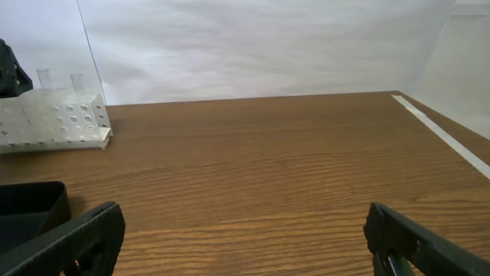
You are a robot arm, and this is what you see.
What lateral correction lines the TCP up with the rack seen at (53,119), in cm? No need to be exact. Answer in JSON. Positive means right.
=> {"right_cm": -33}
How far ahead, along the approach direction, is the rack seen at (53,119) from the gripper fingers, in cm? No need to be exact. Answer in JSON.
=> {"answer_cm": 26}
